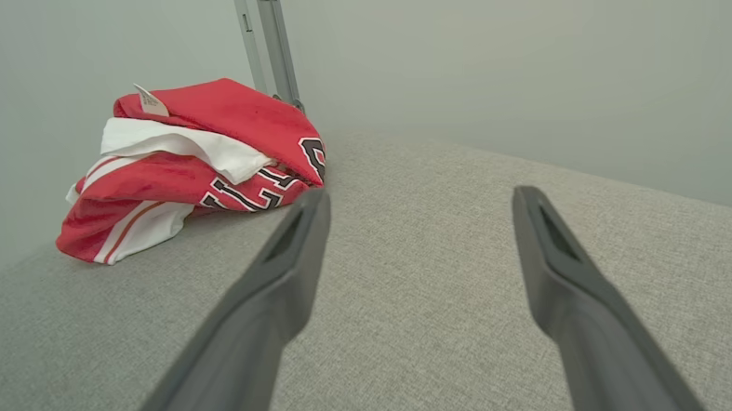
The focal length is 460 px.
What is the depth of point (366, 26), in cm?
90.9
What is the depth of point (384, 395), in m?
0.24
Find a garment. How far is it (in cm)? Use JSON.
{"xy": [190, 169], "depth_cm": 39.3}
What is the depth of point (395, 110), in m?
0.95
